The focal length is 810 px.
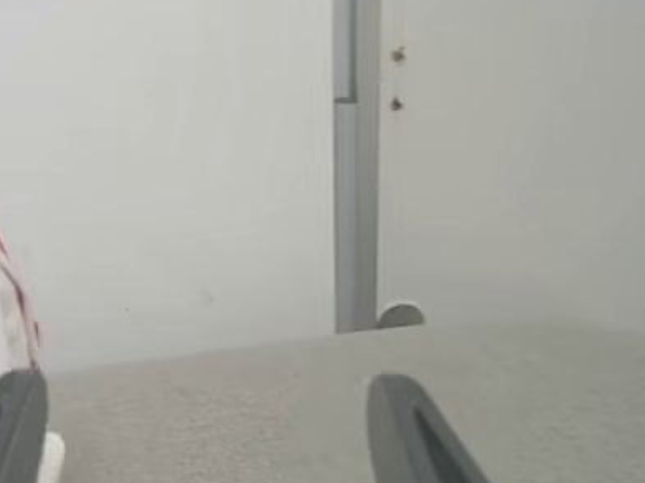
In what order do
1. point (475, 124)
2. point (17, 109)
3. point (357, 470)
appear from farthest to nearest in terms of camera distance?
point (475, 124)
point (17, 109)
point (357, 470)

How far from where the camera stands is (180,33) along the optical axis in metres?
0.546

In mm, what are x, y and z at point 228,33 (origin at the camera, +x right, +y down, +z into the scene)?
(-65, -141, 556)

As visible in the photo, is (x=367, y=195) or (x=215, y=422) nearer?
(x=215, y=422)

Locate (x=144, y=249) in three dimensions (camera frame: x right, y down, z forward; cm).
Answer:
(-13.2, 0.6, 59.4)

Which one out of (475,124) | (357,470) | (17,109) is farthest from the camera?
(475,124)

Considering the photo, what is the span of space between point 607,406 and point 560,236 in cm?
35.5

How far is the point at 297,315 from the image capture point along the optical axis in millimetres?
654

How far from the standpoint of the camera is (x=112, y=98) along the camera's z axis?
1.795ft

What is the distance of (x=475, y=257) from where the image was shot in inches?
28.62

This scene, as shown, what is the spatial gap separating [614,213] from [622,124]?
79 mm

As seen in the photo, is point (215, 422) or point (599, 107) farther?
point (599, 107)

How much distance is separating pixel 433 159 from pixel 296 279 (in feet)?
0.489

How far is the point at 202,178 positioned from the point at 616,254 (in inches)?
15.39

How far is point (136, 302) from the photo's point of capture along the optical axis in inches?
23.89

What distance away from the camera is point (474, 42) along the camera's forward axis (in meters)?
0.654

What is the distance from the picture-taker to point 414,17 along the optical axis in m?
0.632

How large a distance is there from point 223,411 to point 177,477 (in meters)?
0.056

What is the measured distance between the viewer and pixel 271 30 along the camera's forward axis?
56.6 centimetres

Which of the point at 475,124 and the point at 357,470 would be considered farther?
the point at 475,124

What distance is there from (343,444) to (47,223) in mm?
303

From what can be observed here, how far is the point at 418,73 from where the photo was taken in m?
0.649

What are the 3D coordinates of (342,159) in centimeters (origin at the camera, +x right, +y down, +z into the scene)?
(1.3, -6.2, 63.3)
